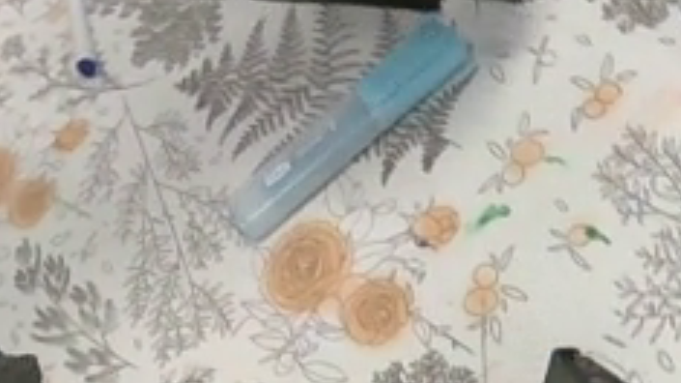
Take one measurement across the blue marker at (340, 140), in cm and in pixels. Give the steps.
True size ≈ 11.8 cm
Opposite edges: (242, 231), (456, 35)
Size in pixels = √((456 - 242)² + (231 - 35)²) = 290 px
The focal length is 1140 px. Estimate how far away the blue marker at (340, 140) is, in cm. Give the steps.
Distance = focal length × true size / size in pixels = 1140 × 11.8 / 290 = 46.4 cm
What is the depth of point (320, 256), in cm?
45.6
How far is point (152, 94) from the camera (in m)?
0.55
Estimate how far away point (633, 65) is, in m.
0.42
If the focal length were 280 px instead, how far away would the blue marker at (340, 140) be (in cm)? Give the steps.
Distance = focal length × true size / size in pixels = 280 × 11.8 / 290 = 11.4 cm
